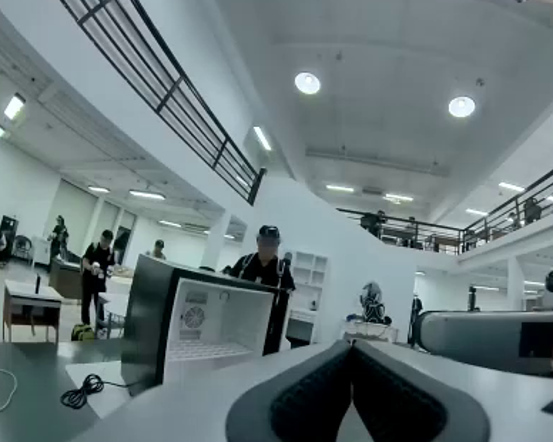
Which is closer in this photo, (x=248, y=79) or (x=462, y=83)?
(x=462, y=83)

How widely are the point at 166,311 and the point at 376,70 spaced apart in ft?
14.99

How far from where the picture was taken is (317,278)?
405.7 centimetres

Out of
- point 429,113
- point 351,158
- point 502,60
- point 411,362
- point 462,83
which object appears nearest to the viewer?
point 411,362

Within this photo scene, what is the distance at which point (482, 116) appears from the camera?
2.83m

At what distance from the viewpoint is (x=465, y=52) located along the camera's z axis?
2.12 metres

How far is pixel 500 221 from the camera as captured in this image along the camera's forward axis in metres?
3.10

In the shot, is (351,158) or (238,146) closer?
(238,146)

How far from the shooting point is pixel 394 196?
632.6 cm

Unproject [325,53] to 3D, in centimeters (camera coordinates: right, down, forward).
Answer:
(68.8, -310.1, 339.6)

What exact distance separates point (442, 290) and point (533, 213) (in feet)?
10.31

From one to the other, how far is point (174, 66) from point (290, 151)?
3542 mm

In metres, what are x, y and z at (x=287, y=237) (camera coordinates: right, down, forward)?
(0.214, 0.342, 4.562)

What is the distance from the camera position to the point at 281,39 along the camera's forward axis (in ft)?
11.24

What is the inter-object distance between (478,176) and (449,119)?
209.8 centimetres

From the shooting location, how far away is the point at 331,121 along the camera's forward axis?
16.219 feet

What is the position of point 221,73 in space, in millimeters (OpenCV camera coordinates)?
(-1124, -2622, 3665)

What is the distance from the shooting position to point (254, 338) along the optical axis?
2.633ft

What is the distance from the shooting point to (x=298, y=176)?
21.246 ft

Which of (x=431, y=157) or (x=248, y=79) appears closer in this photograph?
(x=248, y=79)

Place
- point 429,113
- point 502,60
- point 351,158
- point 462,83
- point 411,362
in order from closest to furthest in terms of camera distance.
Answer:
point 411,362
point 502,60
point 462,83
point 429,113
point 351,158

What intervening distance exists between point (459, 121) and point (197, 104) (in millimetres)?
5057

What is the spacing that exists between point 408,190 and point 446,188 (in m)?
1.24
